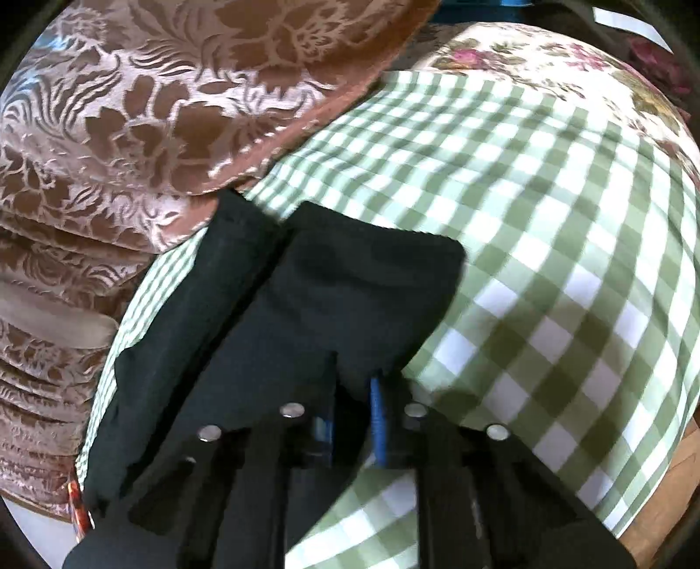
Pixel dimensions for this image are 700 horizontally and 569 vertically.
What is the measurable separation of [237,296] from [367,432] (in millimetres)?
121

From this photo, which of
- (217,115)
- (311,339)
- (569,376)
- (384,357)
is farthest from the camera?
(217,115)

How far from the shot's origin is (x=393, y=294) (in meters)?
0.126

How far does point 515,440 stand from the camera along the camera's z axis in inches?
2.38

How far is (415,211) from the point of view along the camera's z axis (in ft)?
0.485

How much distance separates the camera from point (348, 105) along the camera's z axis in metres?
0.242

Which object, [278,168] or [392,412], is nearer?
[392,412]

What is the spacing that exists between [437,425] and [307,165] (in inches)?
9.37

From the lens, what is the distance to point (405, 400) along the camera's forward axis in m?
0.087

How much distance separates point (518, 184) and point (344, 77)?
0.790 ft

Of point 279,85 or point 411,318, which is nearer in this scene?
point 411,318

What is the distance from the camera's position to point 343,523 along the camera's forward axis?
89mm

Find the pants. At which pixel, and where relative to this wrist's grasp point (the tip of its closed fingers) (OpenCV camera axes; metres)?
[306, 298], offset (-0.025, -0.034, 0.018)

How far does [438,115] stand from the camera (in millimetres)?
181

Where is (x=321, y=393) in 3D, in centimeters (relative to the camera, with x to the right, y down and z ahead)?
(-1.0, 3.6, 9.0)

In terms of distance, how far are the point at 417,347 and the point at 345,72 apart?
0.301m

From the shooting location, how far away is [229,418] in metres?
0.138

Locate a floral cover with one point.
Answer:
[568, 65]

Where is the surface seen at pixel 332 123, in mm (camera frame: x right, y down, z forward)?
(-19, -183, 250)
